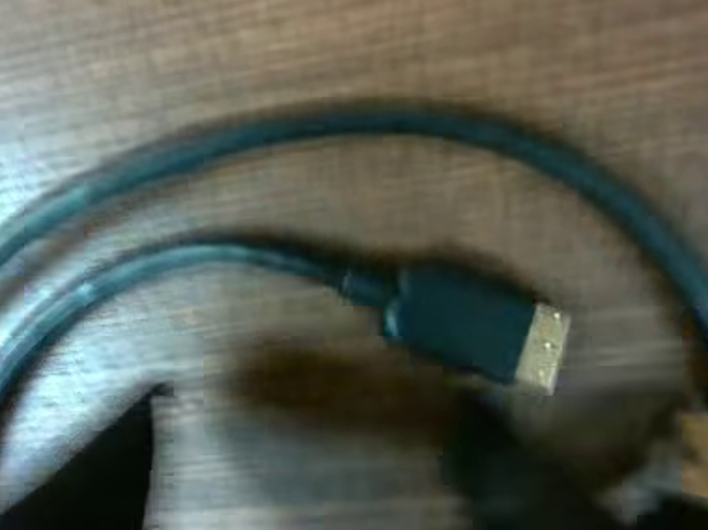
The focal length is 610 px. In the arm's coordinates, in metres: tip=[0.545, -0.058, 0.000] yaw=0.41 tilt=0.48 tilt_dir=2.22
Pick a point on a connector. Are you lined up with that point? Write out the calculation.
Connector: pixel (479, 325)
Where the gripper would land: (323, 397)
Gap right in the image ≈ 0.026 m
Gap up in the image ≈ 0.014 m
Image right, in the arm's axes = (cos(yaw), sin(yaw)) = (cos(0.41), sin(0.41)) = (0.917, 0.399)
Image up, in the arm's axes = (-sin(yaw), cos(yaw)) = (-0.399, 0.917)
Move = gap right × image right + gap up × image up = 0.026 × (0.917, 0.399) + 0.014 × (-0.399, 0.917) = (0.018, 0.023) m
New position = tip + move = (0.545, -0.058) + (0.018, 0.023) = (0.563, -0.035) m
Distance to move = √(0.018² + 0.023²) = 0.029 m
Lined up (within 0.02 m)? 0.029 ≥ 0.02, so no
